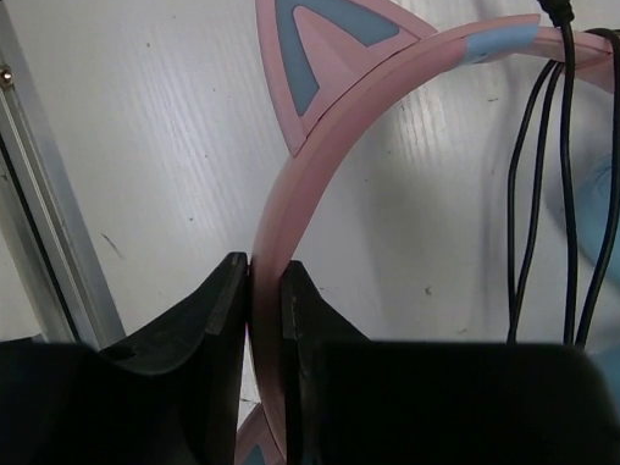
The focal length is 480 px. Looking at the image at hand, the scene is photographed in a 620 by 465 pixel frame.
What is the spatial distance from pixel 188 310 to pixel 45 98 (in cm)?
18.0

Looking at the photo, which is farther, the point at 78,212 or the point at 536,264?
the point at 78,212

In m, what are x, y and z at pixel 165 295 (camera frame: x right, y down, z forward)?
(-0.075, 0.033, 0.246)

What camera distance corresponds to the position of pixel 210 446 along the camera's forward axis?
0.311 ft

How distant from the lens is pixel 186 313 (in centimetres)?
9.9

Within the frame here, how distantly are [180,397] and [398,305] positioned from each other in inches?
6.88

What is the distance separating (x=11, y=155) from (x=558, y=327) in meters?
0.287

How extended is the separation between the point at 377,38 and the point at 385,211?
100mm

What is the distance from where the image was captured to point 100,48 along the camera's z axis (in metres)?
0.213

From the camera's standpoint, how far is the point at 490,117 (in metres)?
0.203

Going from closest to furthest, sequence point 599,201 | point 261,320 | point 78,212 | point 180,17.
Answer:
point 261,320
point 599,201
point 180,17
point 78,212

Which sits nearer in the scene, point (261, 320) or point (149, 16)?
point (261, 320)

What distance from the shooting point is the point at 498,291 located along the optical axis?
224 millimetres

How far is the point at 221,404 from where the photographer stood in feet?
0.361

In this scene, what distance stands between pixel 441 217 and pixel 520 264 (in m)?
0.041

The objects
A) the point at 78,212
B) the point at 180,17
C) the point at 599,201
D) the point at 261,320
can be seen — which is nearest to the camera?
the point at 261,320

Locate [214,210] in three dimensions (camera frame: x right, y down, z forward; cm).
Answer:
(-4.6, -1.1, 22.9)

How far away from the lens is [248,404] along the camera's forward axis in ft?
0.843

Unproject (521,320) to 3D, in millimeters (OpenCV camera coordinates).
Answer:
(97, 40, 226)

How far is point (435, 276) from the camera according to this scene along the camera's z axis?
0.225 metres

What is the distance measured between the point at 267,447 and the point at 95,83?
17.7 cm

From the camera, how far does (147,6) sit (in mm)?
205

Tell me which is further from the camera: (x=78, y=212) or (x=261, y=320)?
(x=78, y=212)
